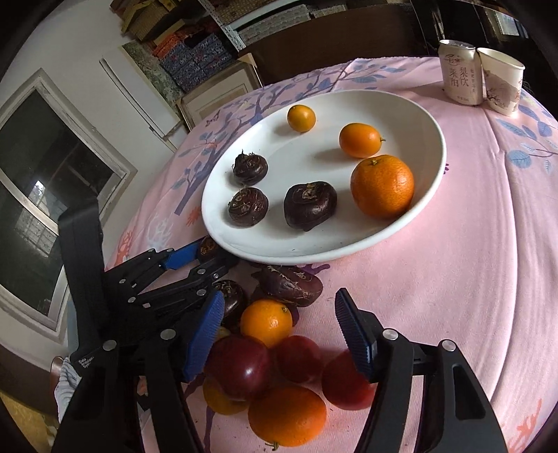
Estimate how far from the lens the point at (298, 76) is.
Approximately 43.9 cm.
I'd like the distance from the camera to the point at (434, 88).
Approximately 20.4 cm.
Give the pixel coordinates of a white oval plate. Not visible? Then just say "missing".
(432, 146)
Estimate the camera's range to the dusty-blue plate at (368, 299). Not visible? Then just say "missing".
missing
